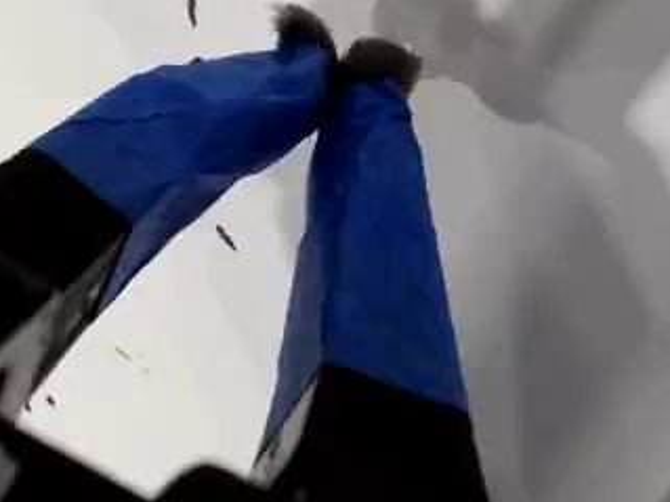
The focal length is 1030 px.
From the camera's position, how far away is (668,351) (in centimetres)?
16.1

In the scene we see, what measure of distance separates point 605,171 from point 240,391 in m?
0.10

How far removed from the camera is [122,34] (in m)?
0.21

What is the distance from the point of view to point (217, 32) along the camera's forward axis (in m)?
0.20

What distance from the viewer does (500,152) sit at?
168mm

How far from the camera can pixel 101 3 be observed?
21.5 cm

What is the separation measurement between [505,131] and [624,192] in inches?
0.85

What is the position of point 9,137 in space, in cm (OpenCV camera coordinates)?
(-7.8, -2.7, 24.5)

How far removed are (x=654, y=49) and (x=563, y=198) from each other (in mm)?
28

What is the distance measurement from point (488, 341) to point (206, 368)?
0.07 m

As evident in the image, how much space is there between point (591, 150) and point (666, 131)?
12 mm

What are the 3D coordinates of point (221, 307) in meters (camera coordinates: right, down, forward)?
(-0.024, 0.012, 0.218)

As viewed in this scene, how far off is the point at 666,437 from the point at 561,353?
0.80 inches

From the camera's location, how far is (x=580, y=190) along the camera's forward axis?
0.16 m

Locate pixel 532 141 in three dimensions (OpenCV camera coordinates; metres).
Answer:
(0.032, -0.018, 0.164)

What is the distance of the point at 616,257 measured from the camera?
6.36 inches

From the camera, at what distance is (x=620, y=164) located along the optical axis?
156 millimetres

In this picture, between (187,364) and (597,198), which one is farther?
(187,364)

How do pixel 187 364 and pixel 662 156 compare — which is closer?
pixel 662 156

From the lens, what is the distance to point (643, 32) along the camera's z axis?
0.15m
